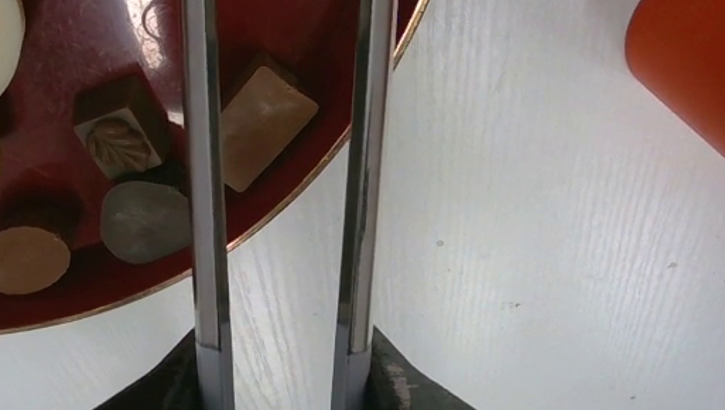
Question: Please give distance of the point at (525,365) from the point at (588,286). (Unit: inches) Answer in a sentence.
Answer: In the real scene, the point at (525,365) and the point at (588,286) are separated by 2.1 inches, point to point.

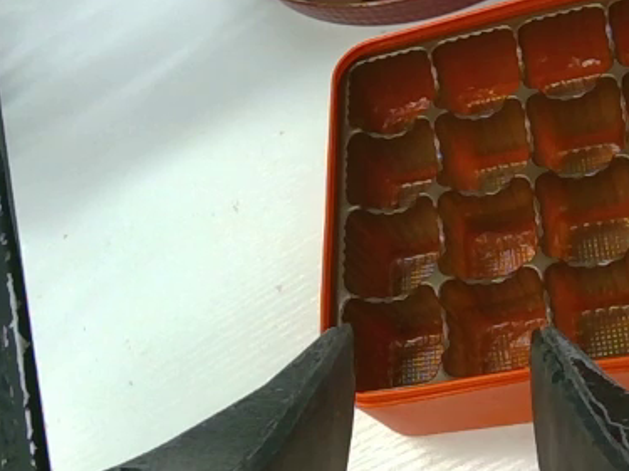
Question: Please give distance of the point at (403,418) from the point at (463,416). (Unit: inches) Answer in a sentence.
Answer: In the real scene, the point at (403,418) and the point at (463,416) are separated by 1.0 inches, point to point.

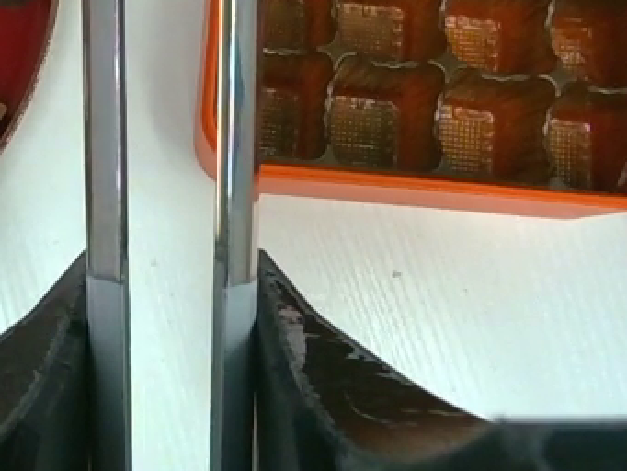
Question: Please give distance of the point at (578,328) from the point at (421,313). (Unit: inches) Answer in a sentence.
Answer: In the real scene, the point at (578,328) and the point at (421,313) are separated by 2.7 inches, point to point.

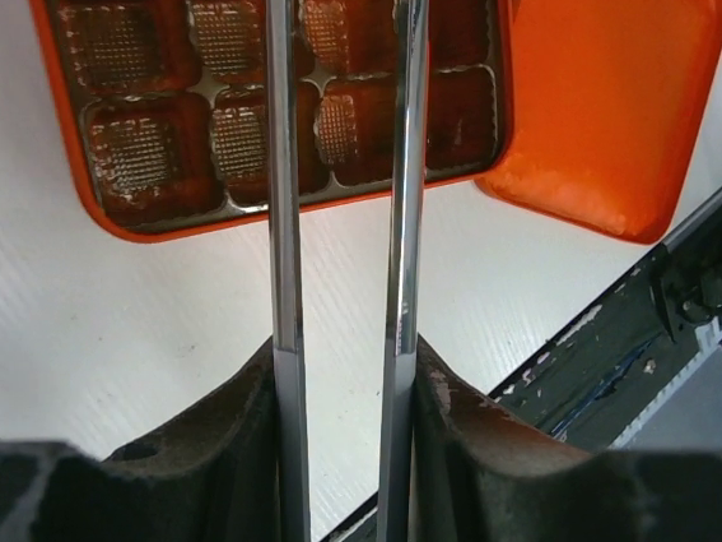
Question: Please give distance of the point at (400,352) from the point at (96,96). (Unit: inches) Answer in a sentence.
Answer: In the real scene, the point at (400,352) and the point at (96,96) are separated by 5.5 inches, point to point.

